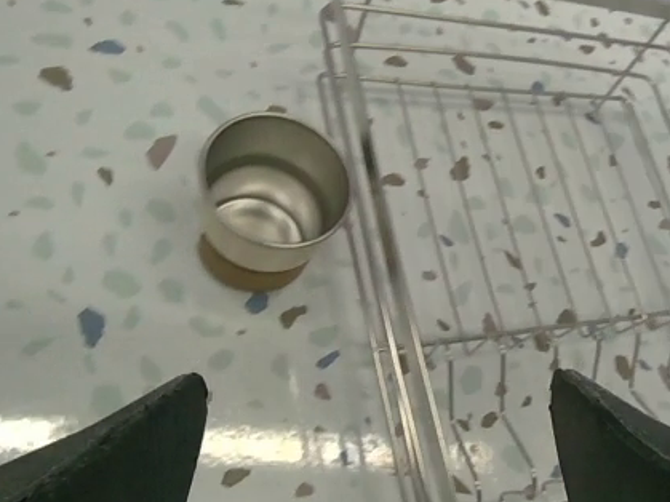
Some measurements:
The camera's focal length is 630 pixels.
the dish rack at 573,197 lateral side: right
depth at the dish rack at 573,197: 50.4 centimeters
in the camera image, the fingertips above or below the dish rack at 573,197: below
